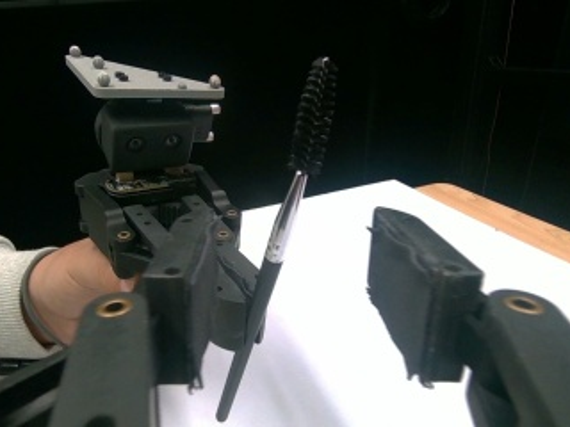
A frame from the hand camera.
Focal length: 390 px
**Question:** what's the real distance pixel [269, 143] to pixel [268, 180]
(in inches)
**Answer:** 4.8 inches

**Question:** what's the real distance pixel [440, 314] to pixel [474, 251]
(in inches)
**Answer:** 16.2 inches

**Question:** what's the real distance pixel [396, 385] to pixel [104, 321]
(in inches)
**Answer:** 10.3 inches

**Question:** I'm trying to tell which is farther from the camera, pixel [396, 385] or pixel [269, 143].
**Answer:** pixel [269, 143]

**Question:** Looking at this photo, is pixel [104, 321] farther from the camera than pixel [492, 205]? True or false?
**Answer:** false

**Question:** From the camera, how far is pixel [440, 314] in inches?
**Answer:** 2.7 inches

**Question:** At what distance from the camera does pixel [268, 180] appear in inches?
**Answer:** 49.5 inches

